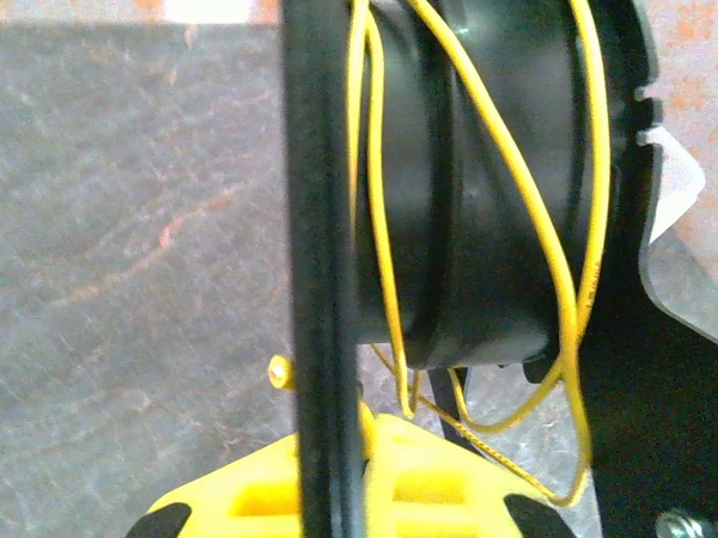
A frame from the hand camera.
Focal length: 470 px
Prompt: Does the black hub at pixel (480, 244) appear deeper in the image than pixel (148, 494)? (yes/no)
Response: no

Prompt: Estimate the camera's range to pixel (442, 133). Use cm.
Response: 9.6 centimetres

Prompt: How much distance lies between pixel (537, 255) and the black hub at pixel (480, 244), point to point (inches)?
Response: 0.5 inches

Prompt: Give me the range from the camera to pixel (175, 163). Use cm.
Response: 44.5 centimetres

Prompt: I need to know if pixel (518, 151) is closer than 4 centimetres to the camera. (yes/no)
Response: no

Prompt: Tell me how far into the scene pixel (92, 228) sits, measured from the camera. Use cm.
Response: 38.8 centimetres

